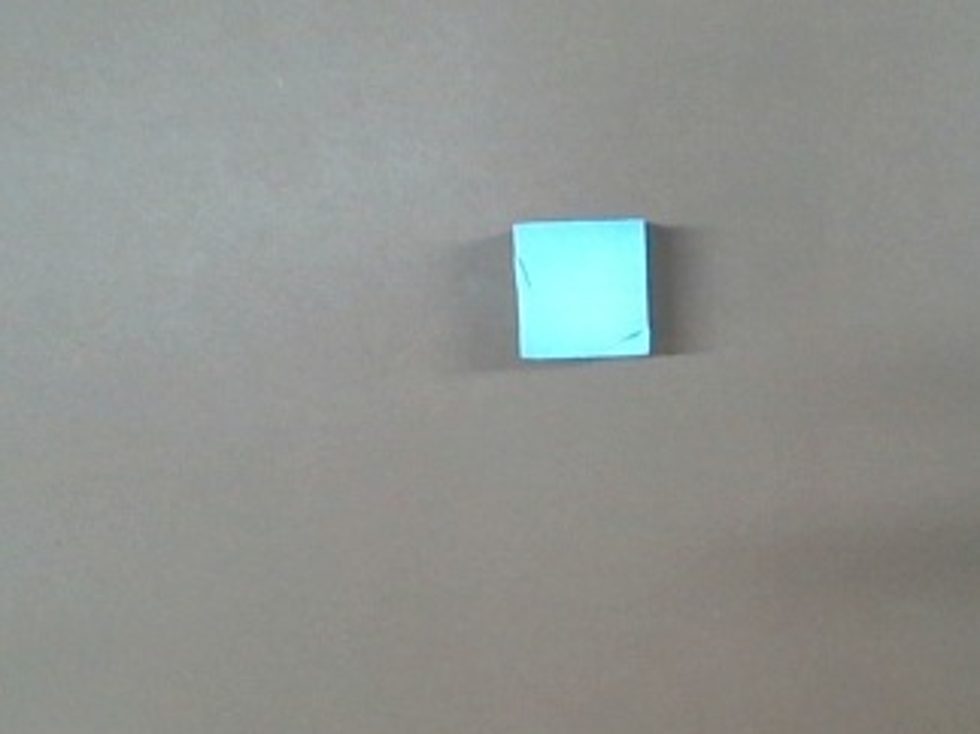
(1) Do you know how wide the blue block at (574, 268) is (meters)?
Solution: From the image, the width of the blue block at (574, 268) is estimated at 0.059 m.
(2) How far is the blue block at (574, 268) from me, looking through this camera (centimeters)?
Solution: The z-distance from the camera to the blue block at (574, 268) is 52.8 cm.
